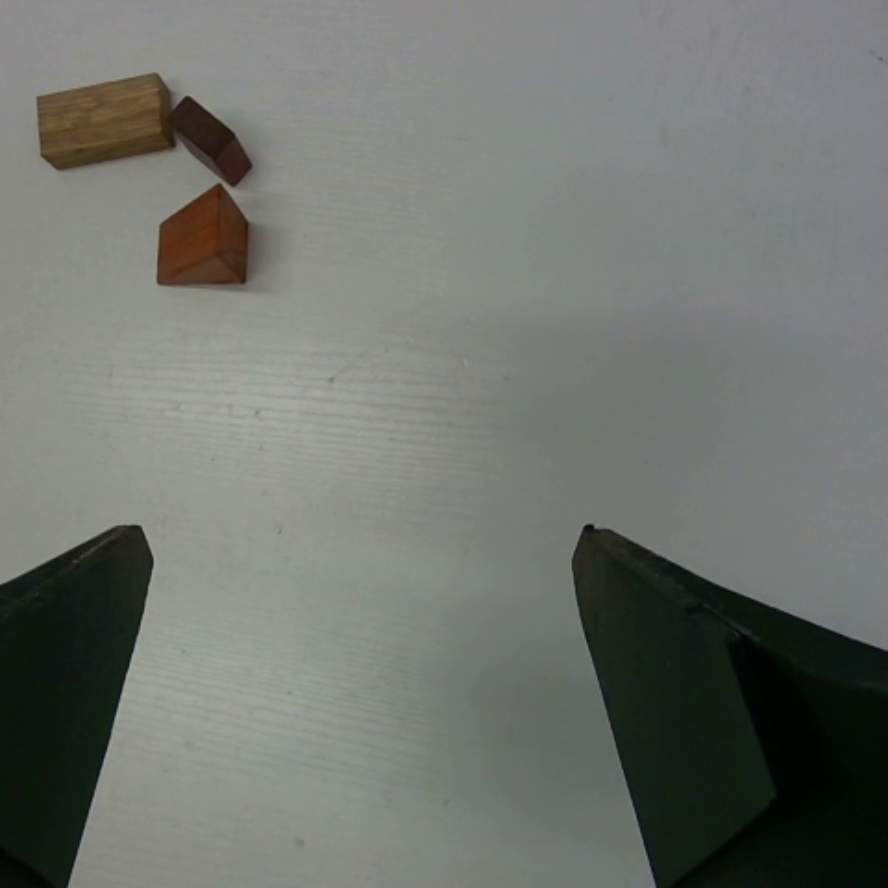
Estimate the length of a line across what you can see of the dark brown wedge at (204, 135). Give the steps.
Physical size ≈ 4.0 cm
Edges: (176, 106), (245, 176)
Size in the image = √((245 − 176)² + (176 − 106)²) = 98 px
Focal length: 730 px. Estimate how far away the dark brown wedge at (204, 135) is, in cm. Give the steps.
Distance from the camera = focal length × physical size ÷ size in the image = 730 × 4.0 ÷ 98 = 29.8 cm
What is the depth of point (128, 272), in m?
0.332
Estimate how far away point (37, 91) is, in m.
0.346
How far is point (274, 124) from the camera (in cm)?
33.0
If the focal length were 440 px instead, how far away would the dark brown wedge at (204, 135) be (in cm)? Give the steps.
Distance from the camera = focal length × physical size ÷ size in the image = 440 × 4.0 ÷ 98 = 18.0 cm
